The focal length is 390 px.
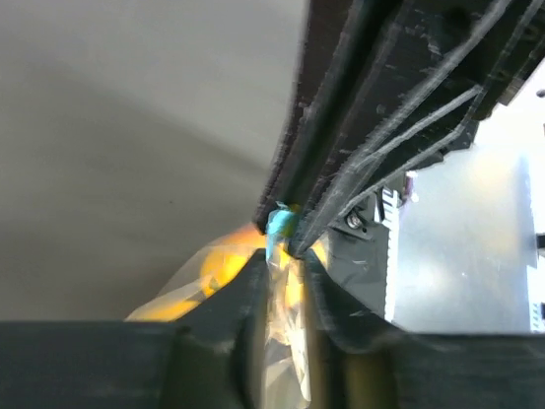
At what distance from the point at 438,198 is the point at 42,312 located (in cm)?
47.5

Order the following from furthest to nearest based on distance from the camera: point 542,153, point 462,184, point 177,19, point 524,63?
point 542,153 → point 462,184 → point 177,19 → point 524,63

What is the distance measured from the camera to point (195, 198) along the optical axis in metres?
0.322

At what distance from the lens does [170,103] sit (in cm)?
32.6

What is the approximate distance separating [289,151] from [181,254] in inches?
8.38

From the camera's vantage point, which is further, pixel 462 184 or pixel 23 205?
pixel 462 184

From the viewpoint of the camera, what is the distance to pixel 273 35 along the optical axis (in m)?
0.413

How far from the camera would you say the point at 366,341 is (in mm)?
69

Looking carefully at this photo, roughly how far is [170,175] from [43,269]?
0.112 m

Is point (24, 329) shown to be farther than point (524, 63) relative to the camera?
No

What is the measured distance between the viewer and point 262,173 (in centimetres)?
36.7

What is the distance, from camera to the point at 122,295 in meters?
0.274

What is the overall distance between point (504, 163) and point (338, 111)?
0.687 meters

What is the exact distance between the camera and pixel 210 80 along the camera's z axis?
35.4 centimetres

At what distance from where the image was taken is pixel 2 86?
0.846ft

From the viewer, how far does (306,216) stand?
0.395 feet

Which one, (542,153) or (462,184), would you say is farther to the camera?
(542,153)

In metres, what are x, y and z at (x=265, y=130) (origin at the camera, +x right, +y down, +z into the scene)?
(-0.007, -0.073, 0.380)

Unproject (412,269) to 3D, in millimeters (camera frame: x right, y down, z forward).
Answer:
(170, 79, 462)

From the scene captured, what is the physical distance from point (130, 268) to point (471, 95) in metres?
0.246

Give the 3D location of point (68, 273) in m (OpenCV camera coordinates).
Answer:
(-0.136, 0.046, 0.258)

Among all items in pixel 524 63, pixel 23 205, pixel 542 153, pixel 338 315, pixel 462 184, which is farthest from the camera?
pixel 542 153

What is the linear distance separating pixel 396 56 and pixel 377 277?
36.0 centimetres
